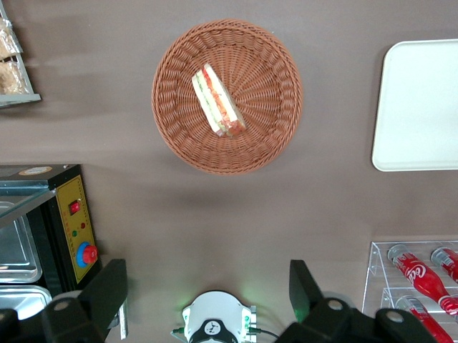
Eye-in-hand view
**Check which of the sandwich located at (218, 103) and the cream tray located at (422, 106) is farther from the camera.**
the cream tray

**How far do you reckon the cream tray located at (422, 106) is from the round reddish-brown basket located at (179, 136)? No need to be exact.**
about 51 centimeters

**For the round reddish-brown basket located at (179, 136), is its width over 18 centimeters?**
yes

